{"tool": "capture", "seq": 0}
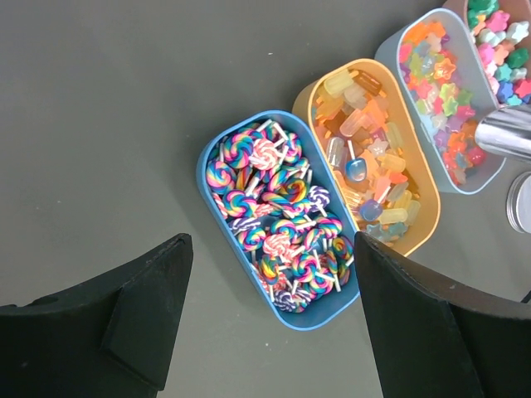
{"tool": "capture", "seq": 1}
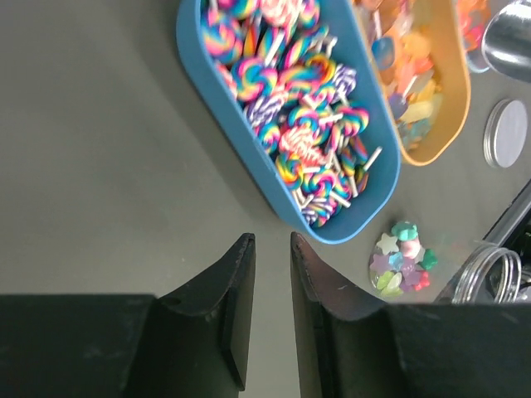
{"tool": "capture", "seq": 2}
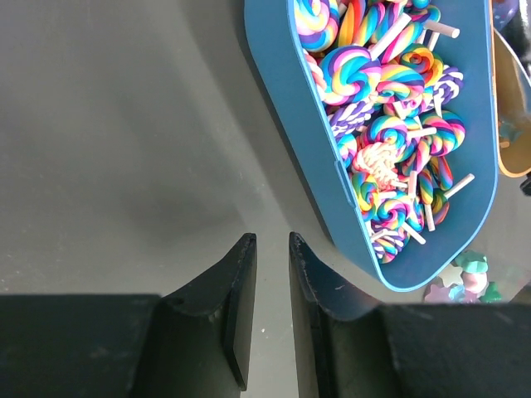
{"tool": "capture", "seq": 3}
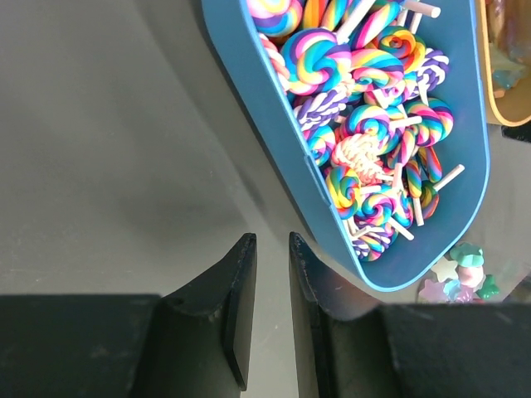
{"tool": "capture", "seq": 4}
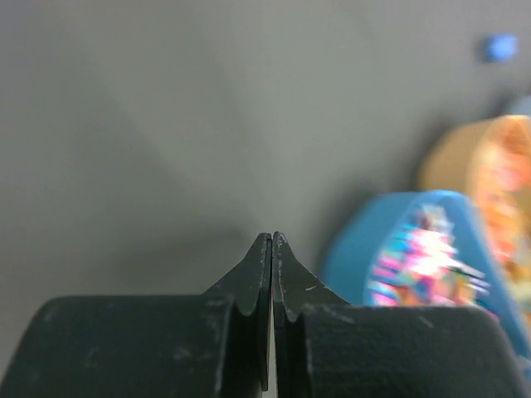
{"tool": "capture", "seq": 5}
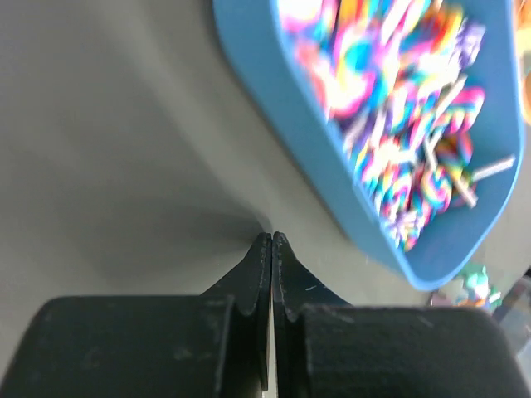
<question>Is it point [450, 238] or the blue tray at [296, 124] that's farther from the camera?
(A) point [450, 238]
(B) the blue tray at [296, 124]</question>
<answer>A</answer>
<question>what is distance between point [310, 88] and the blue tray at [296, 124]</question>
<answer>22mm</answer>
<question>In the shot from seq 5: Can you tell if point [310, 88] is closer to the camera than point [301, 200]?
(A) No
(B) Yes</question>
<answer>B</answer>
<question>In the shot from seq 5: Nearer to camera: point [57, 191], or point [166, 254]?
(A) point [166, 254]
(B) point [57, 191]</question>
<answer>B</answer>
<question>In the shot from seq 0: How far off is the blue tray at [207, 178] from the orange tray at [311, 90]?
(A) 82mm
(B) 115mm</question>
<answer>B</answer>
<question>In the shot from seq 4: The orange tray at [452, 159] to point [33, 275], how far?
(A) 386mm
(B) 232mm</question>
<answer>B</answer>
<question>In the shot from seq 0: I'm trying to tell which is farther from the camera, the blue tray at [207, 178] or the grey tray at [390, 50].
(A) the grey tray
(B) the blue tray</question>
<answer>A</answer>
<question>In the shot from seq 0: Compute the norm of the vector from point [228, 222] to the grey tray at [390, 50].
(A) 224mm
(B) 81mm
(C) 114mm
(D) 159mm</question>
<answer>A</answer>
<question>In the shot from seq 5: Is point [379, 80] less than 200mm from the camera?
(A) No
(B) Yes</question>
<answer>B</answer>
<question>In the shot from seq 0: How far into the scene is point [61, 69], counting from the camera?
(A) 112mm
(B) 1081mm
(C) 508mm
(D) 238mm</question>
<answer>D</answer>
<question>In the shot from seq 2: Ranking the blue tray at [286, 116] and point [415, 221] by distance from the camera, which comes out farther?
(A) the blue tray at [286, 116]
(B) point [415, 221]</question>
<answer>B</answer>
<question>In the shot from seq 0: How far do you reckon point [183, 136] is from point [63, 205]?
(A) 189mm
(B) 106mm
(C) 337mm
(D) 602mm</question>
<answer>B</answer>
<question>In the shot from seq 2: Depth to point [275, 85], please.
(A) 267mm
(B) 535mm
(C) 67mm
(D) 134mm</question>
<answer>D</answer>
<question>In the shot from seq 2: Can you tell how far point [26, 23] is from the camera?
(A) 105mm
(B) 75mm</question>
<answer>A</answer>
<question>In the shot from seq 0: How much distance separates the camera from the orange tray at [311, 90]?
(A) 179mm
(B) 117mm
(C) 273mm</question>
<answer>C</answer>
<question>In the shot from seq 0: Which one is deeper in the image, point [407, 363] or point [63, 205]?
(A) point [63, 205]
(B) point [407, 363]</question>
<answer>A</answer>
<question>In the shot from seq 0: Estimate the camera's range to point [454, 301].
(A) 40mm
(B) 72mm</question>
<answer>B</answer>
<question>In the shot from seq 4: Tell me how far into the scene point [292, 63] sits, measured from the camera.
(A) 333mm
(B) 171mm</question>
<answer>B</answer>
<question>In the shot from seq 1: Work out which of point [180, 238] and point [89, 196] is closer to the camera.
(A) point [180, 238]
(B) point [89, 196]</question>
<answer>B</answer>
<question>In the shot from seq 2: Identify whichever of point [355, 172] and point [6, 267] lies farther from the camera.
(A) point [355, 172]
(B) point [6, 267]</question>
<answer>A</answer>
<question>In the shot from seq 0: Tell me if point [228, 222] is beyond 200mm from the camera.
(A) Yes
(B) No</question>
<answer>A</answer>
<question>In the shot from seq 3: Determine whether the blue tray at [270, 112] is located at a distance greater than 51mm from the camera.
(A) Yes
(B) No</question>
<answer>A</answer>
